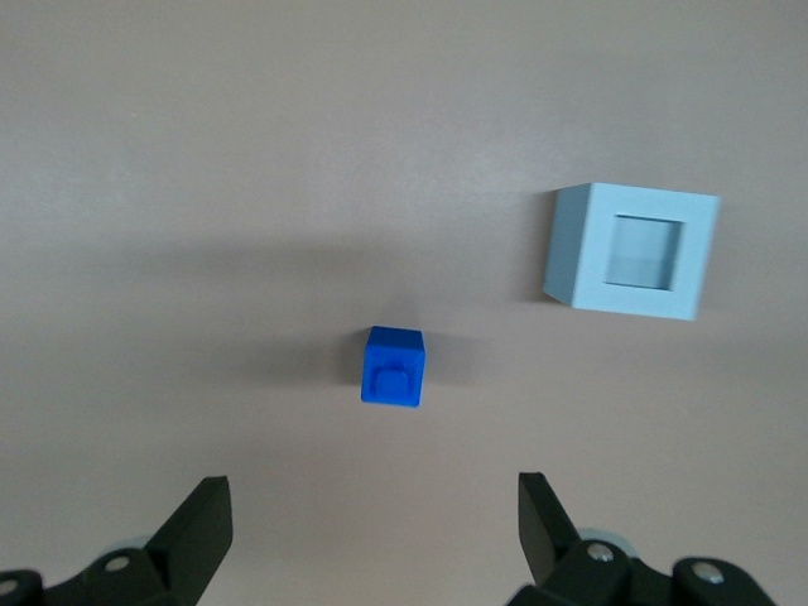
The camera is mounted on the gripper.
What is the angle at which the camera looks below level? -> 80 degrees
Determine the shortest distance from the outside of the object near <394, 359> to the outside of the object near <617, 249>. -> 109 mm
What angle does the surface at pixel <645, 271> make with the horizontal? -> 6 degrees
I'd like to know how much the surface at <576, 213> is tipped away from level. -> 90 degrees
